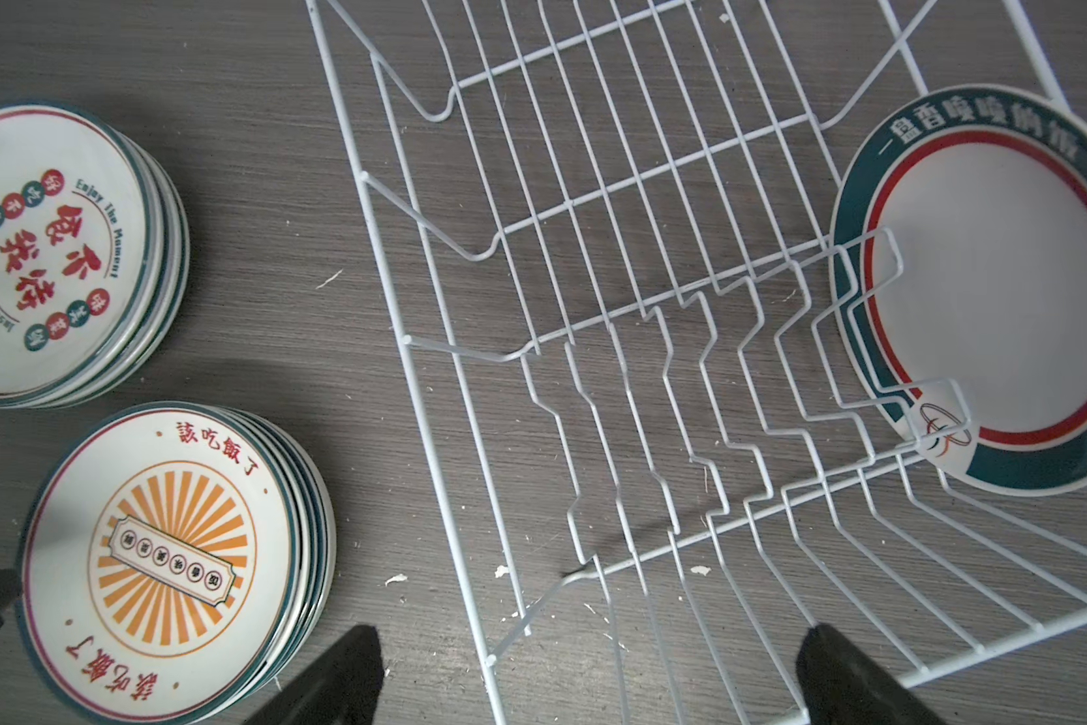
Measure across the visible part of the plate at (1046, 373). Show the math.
Real size ≈ 16.7 cm
Edges: (927, 95), (1083, 485)
Size in pixels = √((1083 - 927)² + (485 - 95)²) = 420 px
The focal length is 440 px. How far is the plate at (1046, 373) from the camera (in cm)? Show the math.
Depth = focal length · real size / size in pixels = 440 · 16.7 / 420 = 17.5 cm
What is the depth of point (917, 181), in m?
0.216
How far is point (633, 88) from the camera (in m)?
0.329
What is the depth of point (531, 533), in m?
0.309
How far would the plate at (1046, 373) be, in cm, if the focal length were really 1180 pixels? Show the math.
Depth = focal length · real size / size in pixels = 1180 · 16.7 / 420 = 46.9 cm
